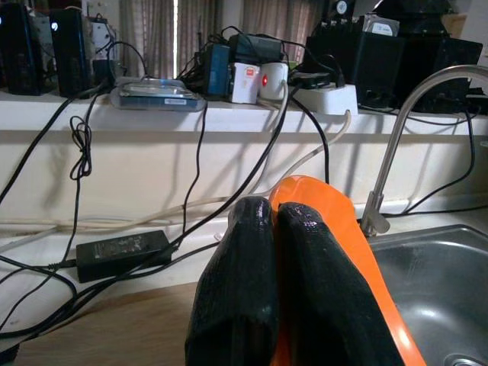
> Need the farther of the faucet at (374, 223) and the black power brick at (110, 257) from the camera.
the faucet
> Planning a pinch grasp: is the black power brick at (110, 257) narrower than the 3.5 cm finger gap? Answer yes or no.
no
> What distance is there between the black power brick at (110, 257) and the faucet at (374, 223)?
Estimated: 46.4 cm.
